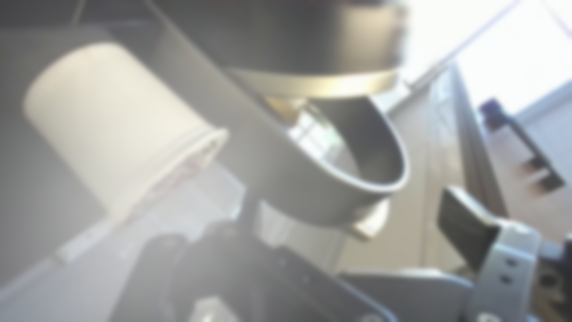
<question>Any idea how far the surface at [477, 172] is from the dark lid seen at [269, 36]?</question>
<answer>About 17.2 inches.</answer>
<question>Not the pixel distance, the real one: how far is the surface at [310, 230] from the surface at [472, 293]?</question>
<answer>Around 25.8 inches.</answer>
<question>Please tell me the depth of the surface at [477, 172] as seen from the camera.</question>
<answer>Close to 17.8 inches.</answer>
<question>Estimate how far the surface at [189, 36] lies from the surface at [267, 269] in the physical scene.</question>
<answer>About 3.5 inches, straight-line.</answer>
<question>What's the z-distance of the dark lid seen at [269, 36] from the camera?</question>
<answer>About 4.5 inches from the camera.</answer>
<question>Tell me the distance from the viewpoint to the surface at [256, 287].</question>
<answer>Roughly 3.7 inches from the viewpoint.</answer>
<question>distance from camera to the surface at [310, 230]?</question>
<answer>Roughly 28.4 inches.</answer>
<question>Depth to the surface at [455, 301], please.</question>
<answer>Its depth is about 3.3 inches.</answer>
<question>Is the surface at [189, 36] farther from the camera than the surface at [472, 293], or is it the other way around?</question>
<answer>It's the surface at [189, 36].</answer>
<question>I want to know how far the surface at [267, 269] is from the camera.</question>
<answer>It's roughly 3.4 inches from the lens.</answer>
